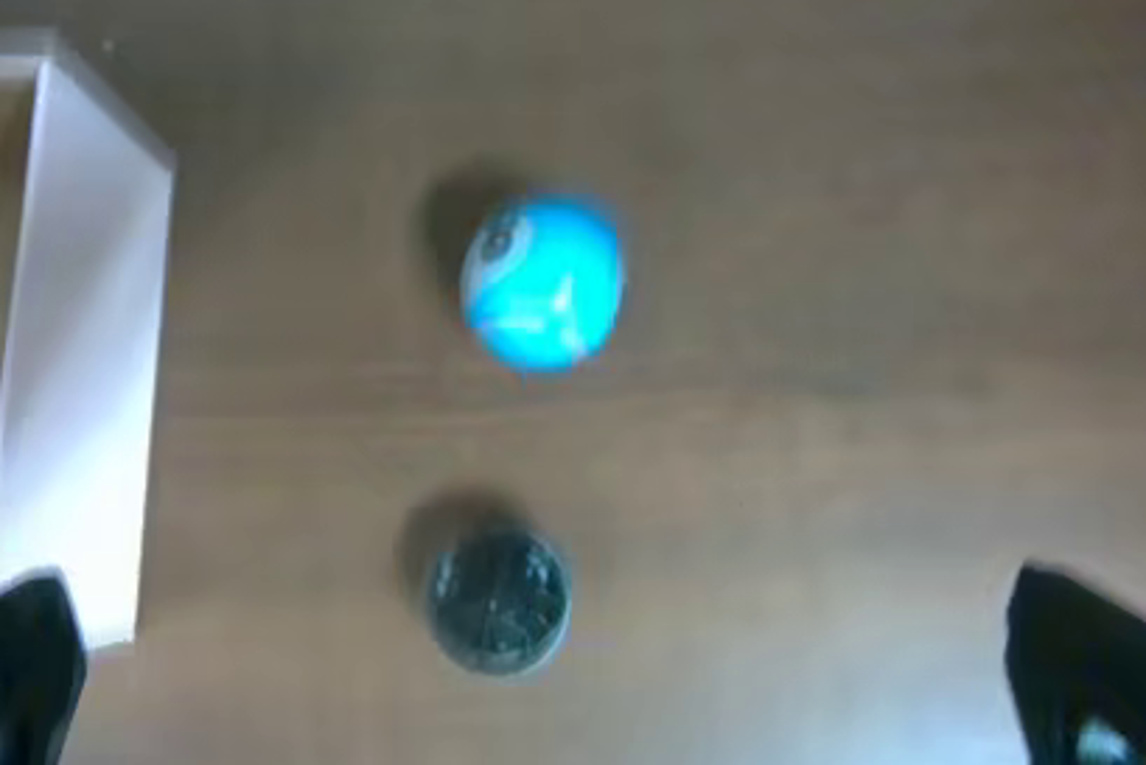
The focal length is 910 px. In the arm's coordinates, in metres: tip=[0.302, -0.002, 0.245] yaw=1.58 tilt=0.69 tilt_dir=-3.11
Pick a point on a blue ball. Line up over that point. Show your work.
Blue ball: at (542, 284)
Where the gripper would land: (533, 563)
Gap right in the picture ≈ 0.003 m
Gap up in the picture ≈ 0.093 m
Picture right, in the arm's axes = (cos(yaw), sin(yaw)) = (cos(1.58), sin(1.58)) = (-0.009, 1.000)
Picture up, in the arm's axes = (-sin(yaw), cos(yaw)) = (-1.000, -0.009)
Move = gap right × picture right + gap up × picture up = 0.003 × (-0.009, 1.000) + 0.093 × (-1.000, -0.009) = (-0.093, 0.002) m
New position = tip + move = (0.302, -0.002) + (-0.093, 0.002) = (0.209, 0.000) m
Distance to move = √((-0.093)² + 0.002²) = 0.093 m
Already lined up (within 0.02 m)? 0.093 ≥ 0.02, so no
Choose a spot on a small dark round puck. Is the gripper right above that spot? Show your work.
Small dark round puck: at (500, 578)
Where the gripper would land: (533, 563)
Gap right in the picture ≈ -0.012 m
Gap up in the picture ≈ -0.005 m
Picture right, in the arm's axes = (cos(yaw), sin(yaw)) = (cos(1.58), sin(1.58)) = (-0.009, 1.000)
Picture up, in the arm's axes = (-sin(yaw), cos(yaw)) = (-1.000, -0.009)
Move = gap right × picture right + gap up × picture up = -0.012 × (-0.009, 1.000) + (-0.005) × (-1.000, -0.009) = (0.005, -0.012) m
New position = tip + move = (0.302, -0.002) + (0.005, -0.012) = (0.307, -0.014) m
Distance to move = √(0.005² + (-0.012)²) = 0.013 m
Lined up (within 0.02 m)? 0.013 < 0.02, so yes
